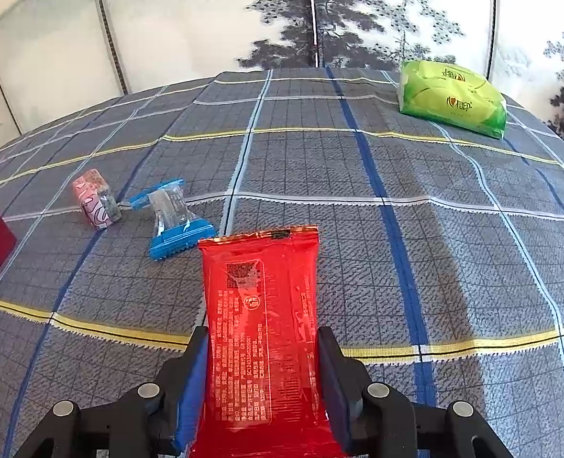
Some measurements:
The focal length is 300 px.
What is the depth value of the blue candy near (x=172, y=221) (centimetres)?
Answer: ~17.2 cm
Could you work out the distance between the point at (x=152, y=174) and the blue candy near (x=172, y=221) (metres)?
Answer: ~0.098 m
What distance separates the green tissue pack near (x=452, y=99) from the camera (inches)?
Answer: ~10.6 in
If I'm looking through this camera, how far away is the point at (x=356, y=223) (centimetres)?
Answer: ~18.3 cm
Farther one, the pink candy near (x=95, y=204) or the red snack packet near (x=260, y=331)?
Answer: the pink candy
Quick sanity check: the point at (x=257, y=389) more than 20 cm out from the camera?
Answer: nope
